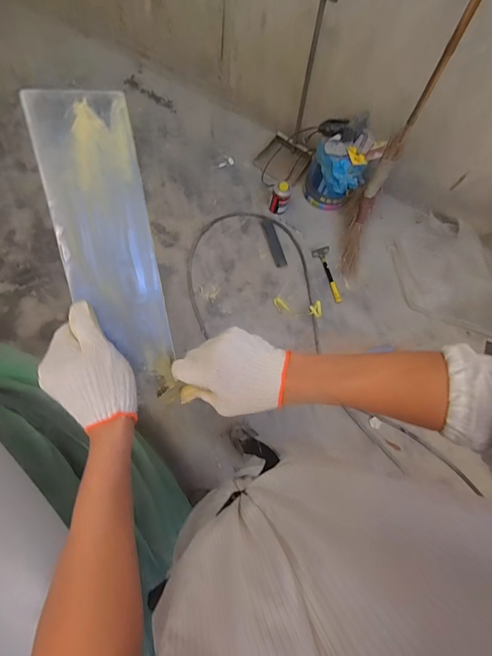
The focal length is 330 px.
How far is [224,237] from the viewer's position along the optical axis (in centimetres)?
169.5

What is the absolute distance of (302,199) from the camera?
1800 mm

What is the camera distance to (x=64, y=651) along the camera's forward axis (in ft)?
0.81

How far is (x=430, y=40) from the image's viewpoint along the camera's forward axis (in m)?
1.25

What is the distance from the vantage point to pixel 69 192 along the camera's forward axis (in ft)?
1.06

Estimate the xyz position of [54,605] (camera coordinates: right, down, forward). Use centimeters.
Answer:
(-15.9, 22.8, 26.8)

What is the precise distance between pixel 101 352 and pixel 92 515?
0.14 metres

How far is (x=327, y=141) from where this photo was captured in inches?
59.01

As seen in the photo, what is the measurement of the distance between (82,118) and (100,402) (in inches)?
11.26

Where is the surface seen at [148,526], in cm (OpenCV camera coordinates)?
(-24.5, 49.2, 82.0)

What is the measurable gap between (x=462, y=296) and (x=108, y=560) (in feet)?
6.24

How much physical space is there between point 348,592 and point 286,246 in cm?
160.5

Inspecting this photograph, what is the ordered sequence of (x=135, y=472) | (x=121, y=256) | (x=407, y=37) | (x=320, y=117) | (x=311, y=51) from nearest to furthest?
(x=121, y=256), (x=135, y=472), (x=407, y=37), (x=311, y=51), (x=320, y=117)

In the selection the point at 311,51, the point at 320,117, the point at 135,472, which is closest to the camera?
the point at 135,472

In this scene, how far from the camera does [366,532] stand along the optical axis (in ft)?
0.85

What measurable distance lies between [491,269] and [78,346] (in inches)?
78.10

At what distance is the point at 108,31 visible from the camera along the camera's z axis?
203.2 cm

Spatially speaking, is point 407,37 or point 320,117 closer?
point 407,37

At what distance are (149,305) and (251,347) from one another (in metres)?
0.13

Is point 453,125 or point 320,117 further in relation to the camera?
point 320,117

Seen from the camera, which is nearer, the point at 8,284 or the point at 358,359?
the point at 358,359

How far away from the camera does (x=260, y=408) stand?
369 millimetres

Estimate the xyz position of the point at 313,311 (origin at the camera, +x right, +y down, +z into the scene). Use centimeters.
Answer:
(32.1, -8.7, 160.9)
